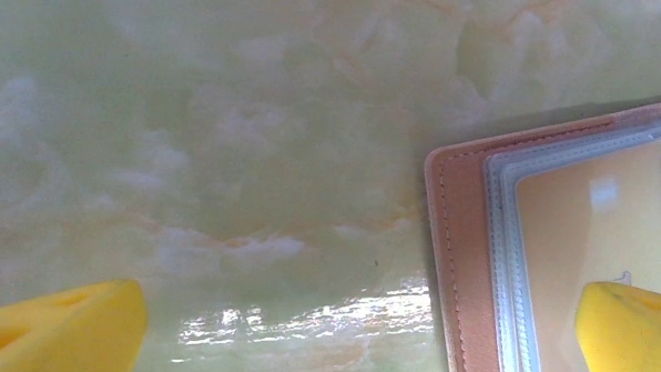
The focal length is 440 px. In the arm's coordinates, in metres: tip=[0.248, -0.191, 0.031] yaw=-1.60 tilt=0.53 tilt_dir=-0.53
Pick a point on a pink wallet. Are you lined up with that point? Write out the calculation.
Pink wallet: pixel (459, 198)
Going straight down, the gripper lands at: (340, 250)
Gap right in the image ≈ 0.034 m
Gap up in the image ≈ 0.013 m
Image right, in the arm's axes = (cos(yaw), sin(yaw)) = (cos(-1.60), sin(-1.60)) = (-0.029, -1.000)
Image up, in the arm's axes = (-sin(yaw), cos(yaw)) = (1.000, -0.029)
Move = gap right × image right + gap up × image up = 0.034 × (-0.029, -1.000) + 0.013 × (1.000, -0.029) = (0.012, -0.034) m
New position = tip + move = (0.248, -0.191) + (0.012, -0.034) = (0.260, -0.225) m
Distance to move = √(0.012² + (-0.034)²) = 0.036 m
Lined up (within 0.02 m)? 0.036 ≥ 0.02, so no
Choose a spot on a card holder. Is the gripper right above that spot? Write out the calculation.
Card holder: pixel (543, 211)
Going straight down, the gripper lands at: (340, 250)
Gap right in the image ≈ 0.058 m
Gap up in the image ≈ 0.009 m
Image right, in the arm's axes = (cos(yaw), sin(yaw)) = (cos(-1.60), sin(-1.60)) = (-0.029, -1.000)
Image up, in the arm's axes = (-sin(yaw), cos(yaw)) = (1.000, -0.029)
Move = gap right × image right + gap up × image up = 0.058 × (-0.029, -1.000) + 0.009 × (1.000, -0.029) = (0.007, -0.058) m
New position = tip + move = (0.248, -0.191) + (0.007, -0.058) = (0.255, -0.249) m
Distance to move = √(0.007² + (-0.058)²) = 0.058 m
Lined up (within 0.02 m)? 0.058 ≥ 0.02, so no
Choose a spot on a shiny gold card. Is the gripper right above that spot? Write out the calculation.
Shiny gold card: pixel (602, 218)
Going straight down, the gripper lands at: (340, 250)
Gap right in the image ≈ 0.078 m
Gap up in the image ≈ 0.006 m
Image right, in the arm's axes = (cos(yaw), sin(yaw)) = (cos(-1.60), sin(-1.60)) = (-0.029, -1.000)
Image up, in the arm's axes = (-sin(yaw), cos(yaw)) = (1.000, -0.029)
Move = gap right × image right + gap up × image up = 0.078 × (-0.029, -1.000) + 0.006 × (1.000, -0.029) = (0.004, -0.078) m
New position = tip + move = (0.248, -0.191) + (0.004, -0.078) = (0.252, -0.269) m
Distance to move = √(0.004² + (-0.078)²) = 0.078 m
Lined up (within 0.02 m)? 0.078 ≥ 0.02, so no
